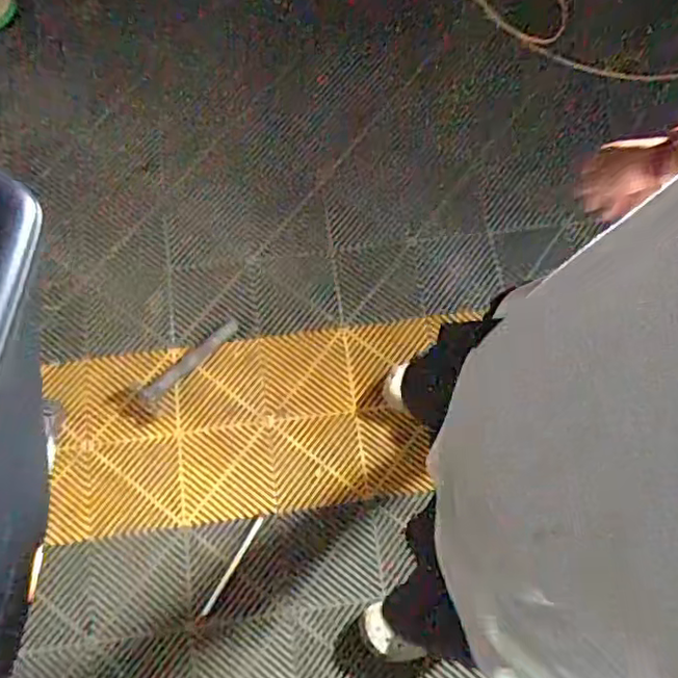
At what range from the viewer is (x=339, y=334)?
1.53 m

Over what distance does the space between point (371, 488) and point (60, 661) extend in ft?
2.29

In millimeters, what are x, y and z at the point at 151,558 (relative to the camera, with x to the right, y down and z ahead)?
(-391, 456, 1363)

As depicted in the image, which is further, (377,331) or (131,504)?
(377,331)

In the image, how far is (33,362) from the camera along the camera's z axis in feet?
4.59

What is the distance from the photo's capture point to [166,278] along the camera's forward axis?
1459 mm

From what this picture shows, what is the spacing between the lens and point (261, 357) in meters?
1.51

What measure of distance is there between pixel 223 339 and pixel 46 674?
0.75 m

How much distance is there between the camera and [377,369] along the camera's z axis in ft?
4.88

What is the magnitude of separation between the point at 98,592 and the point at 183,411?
15.70 inches

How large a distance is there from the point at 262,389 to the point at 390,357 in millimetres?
302

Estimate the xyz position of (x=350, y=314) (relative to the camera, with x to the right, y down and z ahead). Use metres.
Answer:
(0.028, -0.059, 1.531)

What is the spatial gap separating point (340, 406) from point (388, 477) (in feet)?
0.62

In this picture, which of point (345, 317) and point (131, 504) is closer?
point (131, 504)

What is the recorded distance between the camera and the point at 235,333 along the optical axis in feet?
4.96

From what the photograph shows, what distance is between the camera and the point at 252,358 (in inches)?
59.38

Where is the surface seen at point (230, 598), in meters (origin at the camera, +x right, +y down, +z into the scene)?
(-0.225, 0.535, 1.358)

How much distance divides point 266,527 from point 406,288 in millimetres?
622

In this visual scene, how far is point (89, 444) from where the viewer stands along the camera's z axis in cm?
141.1

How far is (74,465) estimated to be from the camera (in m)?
1.40

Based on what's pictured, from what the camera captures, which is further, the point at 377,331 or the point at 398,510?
the point at 377,331
